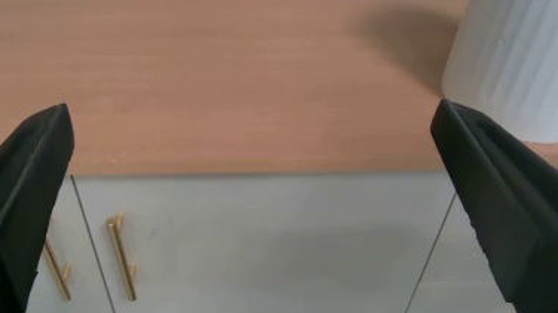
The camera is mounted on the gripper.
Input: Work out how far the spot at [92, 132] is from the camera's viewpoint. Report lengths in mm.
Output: 477 mm.
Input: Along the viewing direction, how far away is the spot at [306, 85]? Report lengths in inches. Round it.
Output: 22 in.
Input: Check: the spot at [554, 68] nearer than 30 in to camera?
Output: Yes.
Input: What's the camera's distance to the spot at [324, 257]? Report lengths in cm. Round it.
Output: 60 cm.
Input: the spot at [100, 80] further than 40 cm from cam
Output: Yes.
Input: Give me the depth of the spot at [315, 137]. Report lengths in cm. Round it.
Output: 49 cm.
